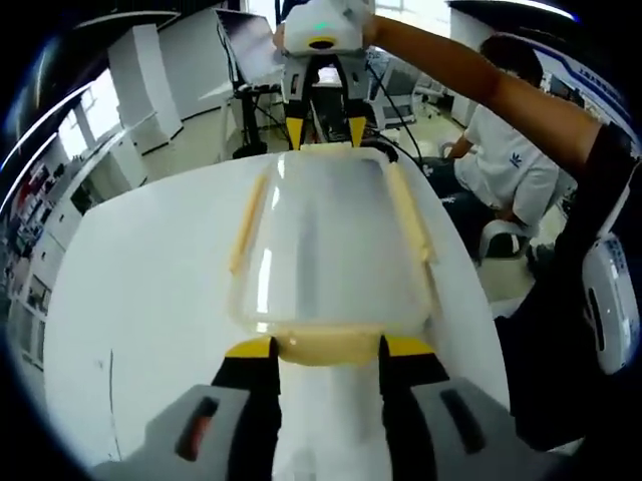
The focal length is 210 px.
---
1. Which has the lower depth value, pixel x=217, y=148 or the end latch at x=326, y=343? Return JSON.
{"estimate": "end latch at x=326, y=343"}
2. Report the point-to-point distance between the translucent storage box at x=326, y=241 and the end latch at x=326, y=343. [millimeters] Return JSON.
{"estimate_mm": 83}
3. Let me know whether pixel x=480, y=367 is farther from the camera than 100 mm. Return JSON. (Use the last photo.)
{"estimate": true}
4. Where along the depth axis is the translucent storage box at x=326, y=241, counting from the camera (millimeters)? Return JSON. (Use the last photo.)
{"estimate_mm": 168}
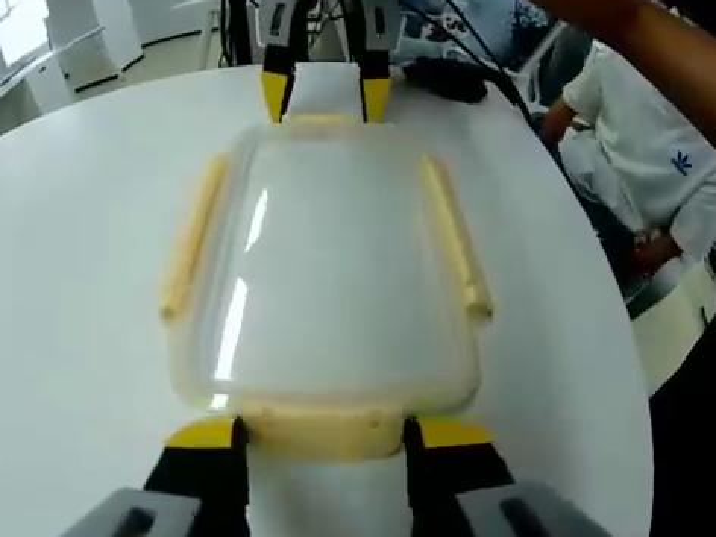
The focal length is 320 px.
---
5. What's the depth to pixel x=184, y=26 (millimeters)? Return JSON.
{"estimate_mm": 2920}
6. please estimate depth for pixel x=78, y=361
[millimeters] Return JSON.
{"estimate_mm": 117}
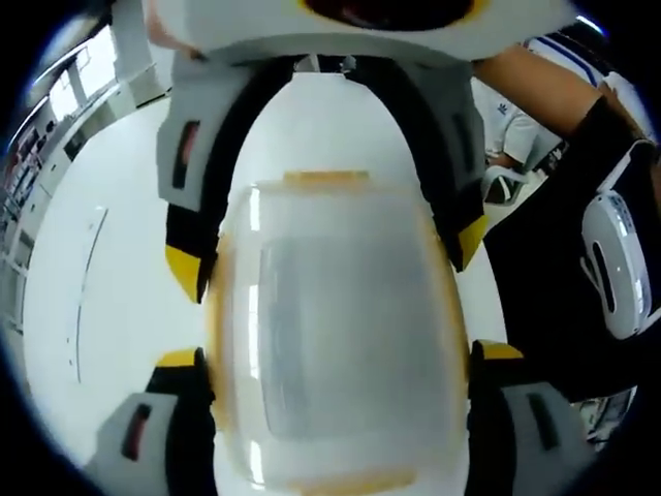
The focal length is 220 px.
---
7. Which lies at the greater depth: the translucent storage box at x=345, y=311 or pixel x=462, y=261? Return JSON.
{"estimate": "translucent storage box at x=345, y=311"}
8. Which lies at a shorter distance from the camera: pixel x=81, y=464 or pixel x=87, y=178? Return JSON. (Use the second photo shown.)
{"estimate": "pixel x=81, y=464"}
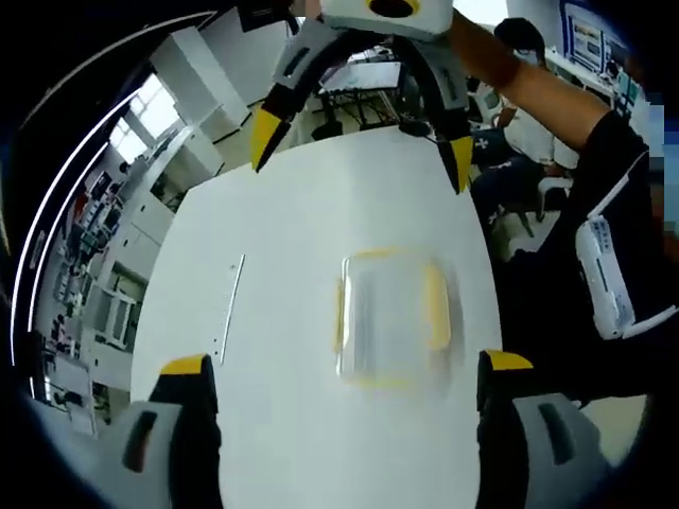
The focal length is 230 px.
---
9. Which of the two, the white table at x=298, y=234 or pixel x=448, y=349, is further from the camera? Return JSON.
{"estimate": "white table at x=298, y=234"}
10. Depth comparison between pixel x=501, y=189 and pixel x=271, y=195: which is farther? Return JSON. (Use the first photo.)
{"estimate": "pixel x=501, y=189"}
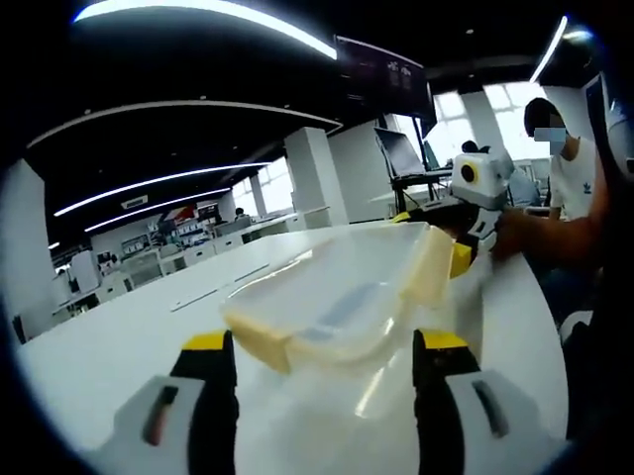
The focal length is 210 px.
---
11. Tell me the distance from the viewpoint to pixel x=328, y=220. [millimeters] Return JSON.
{"estimate_mm": 4347}
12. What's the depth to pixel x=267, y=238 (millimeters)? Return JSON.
{"estimate_mm": 1138}
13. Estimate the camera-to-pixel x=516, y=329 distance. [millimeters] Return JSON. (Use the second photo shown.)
{"estimate_mm": 151}
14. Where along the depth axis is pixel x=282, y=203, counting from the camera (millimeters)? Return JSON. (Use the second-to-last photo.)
{"estimate_mm": 607}
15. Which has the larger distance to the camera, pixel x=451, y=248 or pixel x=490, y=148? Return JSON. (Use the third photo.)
{"estimate": "pixel x=490, y=148"}
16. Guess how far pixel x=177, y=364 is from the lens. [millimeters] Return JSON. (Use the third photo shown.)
{"estimate_mm": 66}
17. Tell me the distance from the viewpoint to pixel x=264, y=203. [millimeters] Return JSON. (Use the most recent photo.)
{"estimate_mm": 5796}
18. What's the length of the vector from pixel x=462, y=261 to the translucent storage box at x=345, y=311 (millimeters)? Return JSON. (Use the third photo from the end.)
{"estimate_mm": 107}
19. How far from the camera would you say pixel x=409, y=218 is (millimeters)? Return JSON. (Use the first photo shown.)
{"estimate_mm": 170}
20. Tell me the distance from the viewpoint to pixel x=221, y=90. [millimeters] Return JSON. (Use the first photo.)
{"estimate_mm": 1369}
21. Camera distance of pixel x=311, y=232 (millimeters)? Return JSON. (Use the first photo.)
{"estimate_mm": 173}
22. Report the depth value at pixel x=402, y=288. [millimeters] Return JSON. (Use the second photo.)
{"estimate_mm": 158}
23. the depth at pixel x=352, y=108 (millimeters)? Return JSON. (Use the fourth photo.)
{"estimate_mm": 2381}
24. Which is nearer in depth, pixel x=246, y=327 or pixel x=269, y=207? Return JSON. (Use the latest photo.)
{"estimate": "pixel x=246, y=327"}
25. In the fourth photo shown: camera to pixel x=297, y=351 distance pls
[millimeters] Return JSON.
{"estimate_mm": 389}
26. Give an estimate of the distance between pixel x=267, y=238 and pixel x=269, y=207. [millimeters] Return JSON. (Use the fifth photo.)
{"estimate_mm": 4870}
